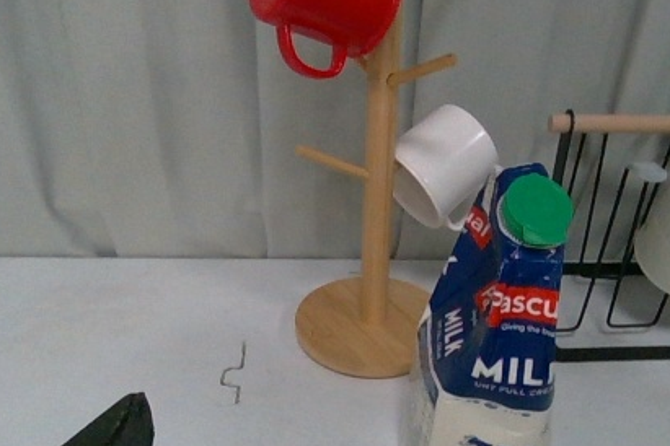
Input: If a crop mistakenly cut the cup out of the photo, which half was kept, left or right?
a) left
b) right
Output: a
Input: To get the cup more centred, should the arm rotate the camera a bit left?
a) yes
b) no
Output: b
